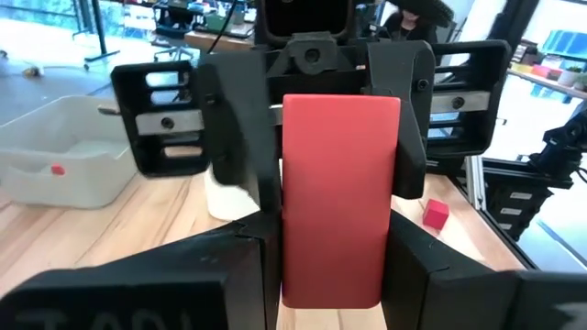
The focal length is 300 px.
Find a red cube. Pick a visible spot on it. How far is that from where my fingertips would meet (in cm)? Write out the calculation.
Where the fingertips would meet: pixel (324, 219), depth: about 11.0 cm
Red cube: pixel (437, 211), depth: about 44.7 cm
Forward = object depth - fingertip depth = 44.7 - 11.0 = 33.7 cm
Right of the fingertips: about 20.2 cm
Down from the fingertips: about 4.6 cm
Distance = sqrt(forward^2 + right^2 + down^2) = sqrt(33.7^2 + 20.2^2 + 4.6^2) = 39.6 cm
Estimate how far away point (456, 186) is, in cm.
58.7
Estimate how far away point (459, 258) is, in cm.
6.6
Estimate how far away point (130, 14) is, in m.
3.882
